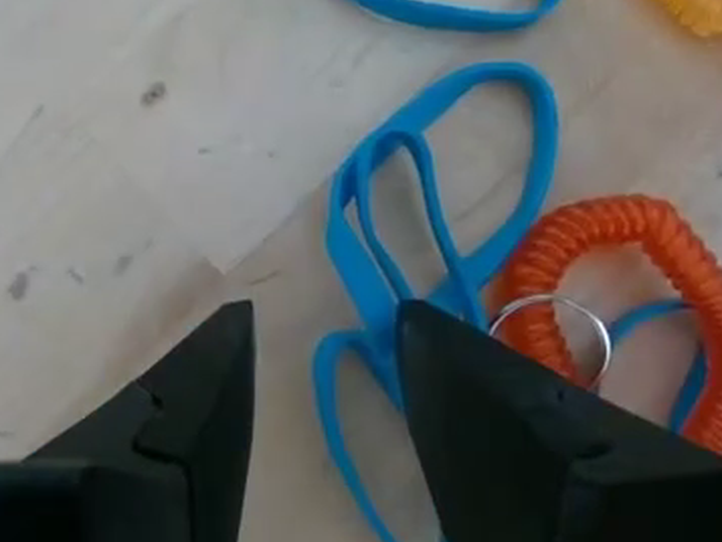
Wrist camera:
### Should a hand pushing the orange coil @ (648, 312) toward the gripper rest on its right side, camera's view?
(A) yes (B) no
(A)

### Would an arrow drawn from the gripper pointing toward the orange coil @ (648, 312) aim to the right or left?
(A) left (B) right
(B)

